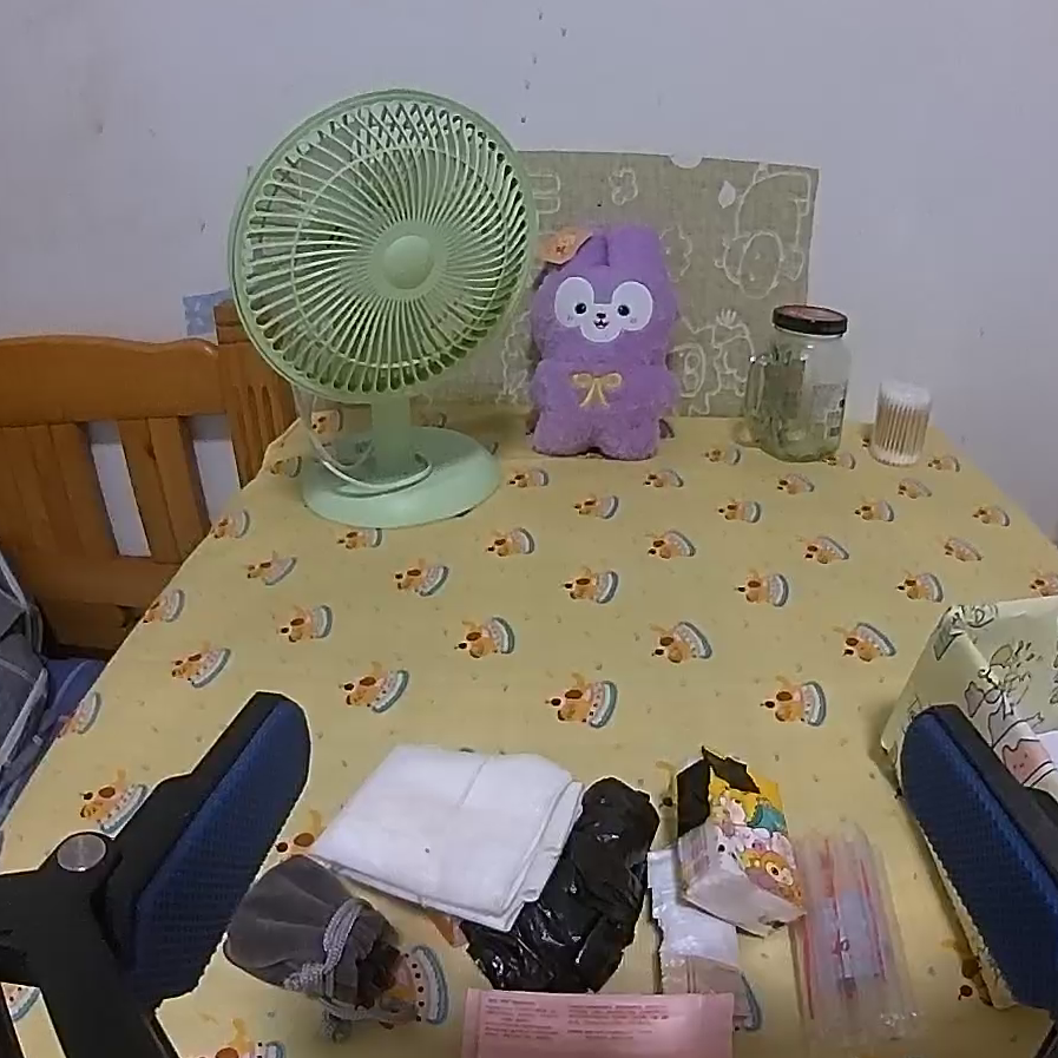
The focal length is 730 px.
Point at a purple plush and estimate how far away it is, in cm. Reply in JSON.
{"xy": [605, 389], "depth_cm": 64.8}
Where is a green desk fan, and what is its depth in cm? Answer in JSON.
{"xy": [382, 235], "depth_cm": 41.7}
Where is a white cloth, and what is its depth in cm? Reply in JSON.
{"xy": [454, 832], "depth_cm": 24.1}
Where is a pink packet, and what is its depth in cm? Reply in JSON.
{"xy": [526, 1044], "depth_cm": 19.4}
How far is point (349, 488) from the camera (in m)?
0.558
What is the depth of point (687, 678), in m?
0.399
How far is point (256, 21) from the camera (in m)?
0.567
